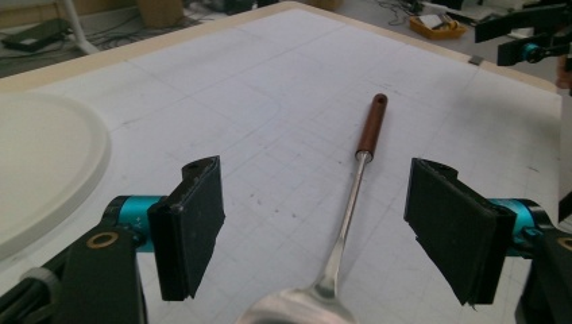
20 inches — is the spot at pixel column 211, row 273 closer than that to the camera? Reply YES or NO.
YES
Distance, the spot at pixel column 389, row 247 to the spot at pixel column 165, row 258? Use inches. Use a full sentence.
From the spot at pixel column 389, row 247 to the spot at pixel column 165, row 258 it is 7.5 inches.
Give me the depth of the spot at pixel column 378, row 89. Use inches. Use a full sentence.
Judging by eye, the spot at pixel column 378, row 89 is 15.7 inches from the camera.
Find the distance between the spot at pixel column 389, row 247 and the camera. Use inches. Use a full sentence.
The distance from the camera to the spot at pixel column 389, row 247 is 8.7 inches.
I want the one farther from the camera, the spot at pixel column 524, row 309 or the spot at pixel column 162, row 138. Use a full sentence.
When the spot at pixel column 524, row 309 and the spot at pixel column 162, row 138 are compared by camera distance, the farther is the spot at pixel column 162, row 138.
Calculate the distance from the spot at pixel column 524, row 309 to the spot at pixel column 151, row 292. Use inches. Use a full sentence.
Taking depth into account, the spot at pixel column 524, row 309 and the spot at pixel column 151, row 292 are 7.3 inches apart.
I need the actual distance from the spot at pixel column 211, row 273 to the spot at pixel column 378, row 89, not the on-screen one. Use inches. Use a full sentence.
distance from the spot at pixel column 211, row 273 to the spot at pixel column 378, row 89 is roughly 12.6 inches
